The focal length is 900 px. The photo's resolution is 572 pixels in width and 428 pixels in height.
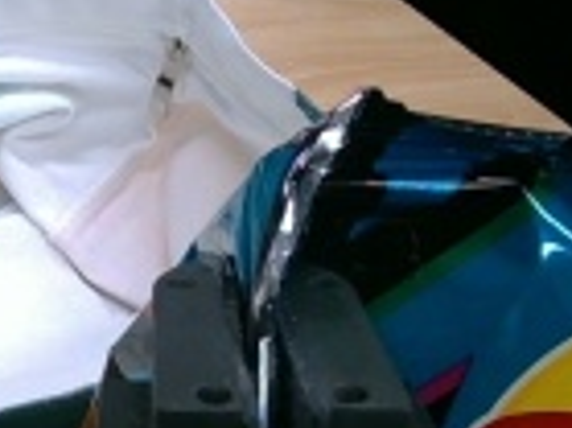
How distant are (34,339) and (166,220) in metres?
0.07

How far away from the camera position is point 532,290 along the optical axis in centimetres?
12.6

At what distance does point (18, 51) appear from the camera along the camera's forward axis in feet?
1.14

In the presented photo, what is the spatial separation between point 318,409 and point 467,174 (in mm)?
52

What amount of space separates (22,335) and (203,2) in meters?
0.14

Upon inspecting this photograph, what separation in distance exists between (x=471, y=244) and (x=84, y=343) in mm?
232

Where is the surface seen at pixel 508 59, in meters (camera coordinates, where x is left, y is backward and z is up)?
(-0.361, -1.583, 0.254)

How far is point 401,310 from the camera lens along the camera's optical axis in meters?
0.12

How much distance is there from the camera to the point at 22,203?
354 mm

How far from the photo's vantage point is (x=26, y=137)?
354 millimetres

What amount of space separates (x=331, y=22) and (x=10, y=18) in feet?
1.08

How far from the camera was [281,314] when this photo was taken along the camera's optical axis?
9.8cm

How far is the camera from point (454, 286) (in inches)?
4.92

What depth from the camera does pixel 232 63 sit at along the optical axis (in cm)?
32.5

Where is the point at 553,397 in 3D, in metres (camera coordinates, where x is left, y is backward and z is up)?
(-0.037, -0.130, -0.026)

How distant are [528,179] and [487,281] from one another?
1.5cm

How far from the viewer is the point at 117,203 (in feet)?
1.20

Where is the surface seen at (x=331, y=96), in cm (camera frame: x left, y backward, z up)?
(-2.5, -55.3, 7.0)
